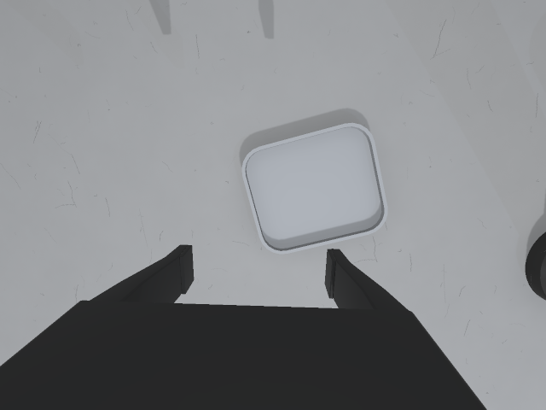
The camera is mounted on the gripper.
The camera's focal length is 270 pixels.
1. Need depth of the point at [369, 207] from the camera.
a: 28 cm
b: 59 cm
a
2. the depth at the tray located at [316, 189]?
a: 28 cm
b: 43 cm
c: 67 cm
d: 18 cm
a
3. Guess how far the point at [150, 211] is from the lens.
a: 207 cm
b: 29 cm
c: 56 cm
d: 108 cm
b
